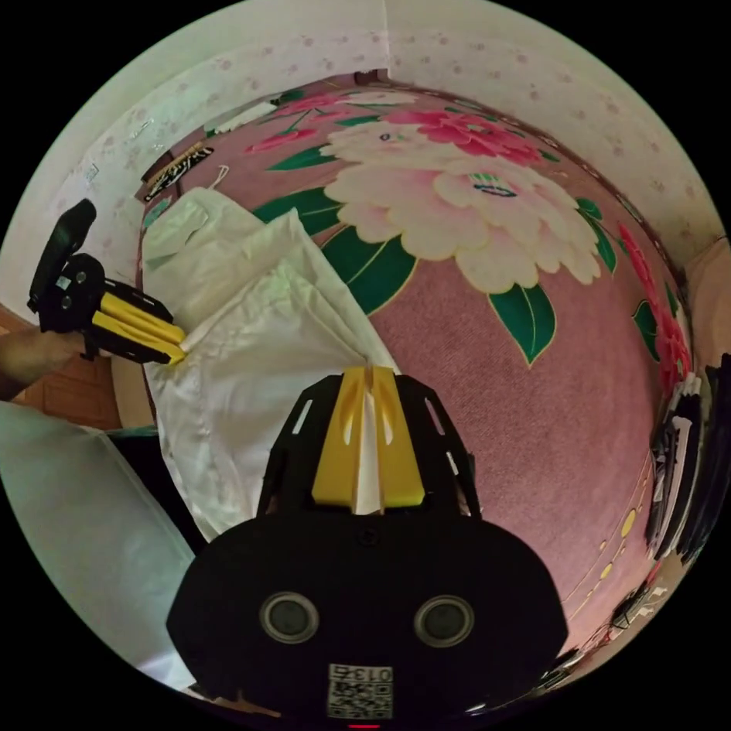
The real-world distance between the spot at pixel (x=391, y=264) and the spot at pixel (x=523, y=377) is approximately 10.0 in.
The spot at pixel (x=391, y=264) lies at roughly 12.0 in from the camera.
In this image, the depth of the spot at pixel (x=414, y=342) is roughly 10.7 in.
Measured from the camera, the spot at pixel (x=240, y=251) is 12.1 in away.
The distance from the camera to the pink flowered bedspread seen at (x=489, y=364) is 10.5 in.
In camera coordinates, the spot at pixel (x=305, y=329) has a depth of 10.6 in.
